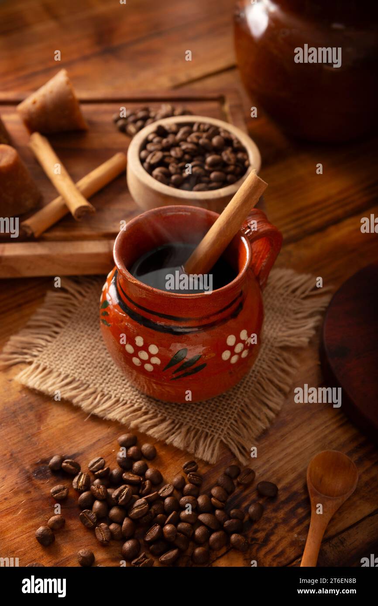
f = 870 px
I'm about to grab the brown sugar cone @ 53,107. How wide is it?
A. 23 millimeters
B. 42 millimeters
B. 42 millimeters
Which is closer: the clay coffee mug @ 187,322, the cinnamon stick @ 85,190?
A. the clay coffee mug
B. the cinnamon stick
A. the clay coffee mug
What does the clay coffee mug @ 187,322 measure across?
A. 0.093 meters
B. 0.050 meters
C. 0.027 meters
A. 0.093 meters
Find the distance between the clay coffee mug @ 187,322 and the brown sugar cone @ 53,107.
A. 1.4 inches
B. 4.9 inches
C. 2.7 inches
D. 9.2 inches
D. 9.2 inches
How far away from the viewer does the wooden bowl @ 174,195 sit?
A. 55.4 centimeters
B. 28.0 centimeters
A. 55.4 centimeters
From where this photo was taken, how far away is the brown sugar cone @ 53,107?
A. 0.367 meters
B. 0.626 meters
B. 0.626 meters
